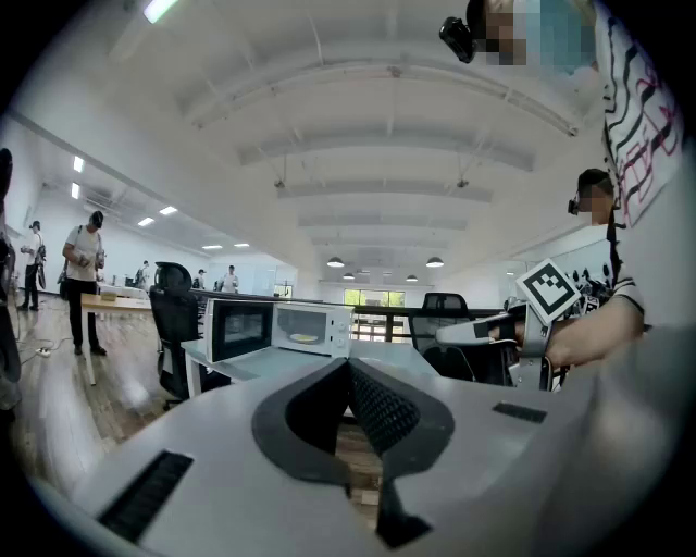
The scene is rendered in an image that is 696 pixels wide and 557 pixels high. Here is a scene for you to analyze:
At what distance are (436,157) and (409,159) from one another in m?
0.529

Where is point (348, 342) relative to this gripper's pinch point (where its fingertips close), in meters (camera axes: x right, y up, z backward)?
(-0.004, -0.251, -0.639)

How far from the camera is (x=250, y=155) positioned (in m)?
2.488

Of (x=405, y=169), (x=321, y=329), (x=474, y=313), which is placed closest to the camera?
(x=321, y=329)

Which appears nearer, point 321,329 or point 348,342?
point 348,342

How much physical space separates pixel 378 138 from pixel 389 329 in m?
2.941

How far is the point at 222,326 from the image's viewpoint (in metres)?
0.530

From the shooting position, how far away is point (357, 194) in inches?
147.44

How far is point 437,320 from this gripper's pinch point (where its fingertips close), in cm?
127.3

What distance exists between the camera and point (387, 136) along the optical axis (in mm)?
2185

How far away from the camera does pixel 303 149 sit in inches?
95.98

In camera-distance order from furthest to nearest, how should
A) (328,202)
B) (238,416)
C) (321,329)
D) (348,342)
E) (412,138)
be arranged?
(328,202)
(412,138)
(321,329)
(348,342)
(238,416)

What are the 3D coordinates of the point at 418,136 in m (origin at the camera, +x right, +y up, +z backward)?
(1.162, 2.344, -2.087)

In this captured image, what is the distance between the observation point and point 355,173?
3230 mm

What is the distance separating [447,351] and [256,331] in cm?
124.5

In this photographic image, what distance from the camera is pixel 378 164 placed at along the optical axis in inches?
115.46

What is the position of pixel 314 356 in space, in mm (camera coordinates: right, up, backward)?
(-167, -397, -778)

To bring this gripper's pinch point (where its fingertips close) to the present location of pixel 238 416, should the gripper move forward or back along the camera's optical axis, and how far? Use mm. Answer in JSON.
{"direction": "back", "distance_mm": 67}

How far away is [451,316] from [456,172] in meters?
3.336

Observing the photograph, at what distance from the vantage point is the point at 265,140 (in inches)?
87.76

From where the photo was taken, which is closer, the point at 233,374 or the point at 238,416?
the point at 238,416

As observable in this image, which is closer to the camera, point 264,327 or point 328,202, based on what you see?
point 264,327

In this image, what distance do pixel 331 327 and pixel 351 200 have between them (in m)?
3.919

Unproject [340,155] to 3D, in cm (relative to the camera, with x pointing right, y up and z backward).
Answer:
(-13.1, 238.6, -273.9)

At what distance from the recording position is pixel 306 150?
244.3 centimetres

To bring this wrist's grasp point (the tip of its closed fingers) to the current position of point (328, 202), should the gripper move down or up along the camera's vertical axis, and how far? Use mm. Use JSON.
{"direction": "up", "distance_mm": 2055}

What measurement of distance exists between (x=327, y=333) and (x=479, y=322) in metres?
0.716
